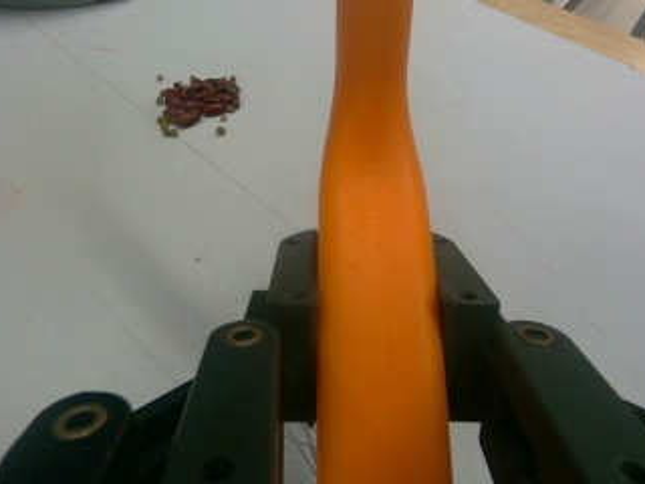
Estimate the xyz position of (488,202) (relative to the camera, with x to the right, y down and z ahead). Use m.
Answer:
(0.096, -0.023, 0.251)

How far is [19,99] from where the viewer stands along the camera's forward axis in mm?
278

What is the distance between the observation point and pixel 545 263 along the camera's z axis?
0.751 feet

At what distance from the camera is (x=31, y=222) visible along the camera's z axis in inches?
8.78

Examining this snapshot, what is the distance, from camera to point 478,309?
77 millimetres

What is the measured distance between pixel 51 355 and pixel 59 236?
0.06 m

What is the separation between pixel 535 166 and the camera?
0.891 feet

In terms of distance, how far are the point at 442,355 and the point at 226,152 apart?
0.21 meters

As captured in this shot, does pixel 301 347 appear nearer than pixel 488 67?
Yes

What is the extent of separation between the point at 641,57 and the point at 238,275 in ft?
1.39

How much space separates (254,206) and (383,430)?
0.18 m

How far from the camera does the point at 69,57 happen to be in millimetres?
306

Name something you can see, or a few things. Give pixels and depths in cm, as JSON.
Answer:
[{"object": "orange brush handle", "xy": [377, 303], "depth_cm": 8.1}]

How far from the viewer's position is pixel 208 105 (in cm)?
27.8

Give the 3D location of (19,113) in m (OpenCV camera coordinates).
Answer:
(-0.188, -0.079, 0.269)

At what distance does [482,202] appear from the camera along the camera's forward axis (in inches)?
9.88

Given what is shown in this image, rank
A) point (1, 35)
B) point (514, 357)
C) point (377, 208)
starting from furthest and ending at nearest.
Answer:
point (1, 35) → point (377, 208) → point (514, 357)

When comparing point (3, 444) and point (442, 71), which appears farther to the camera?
point (442, 71)
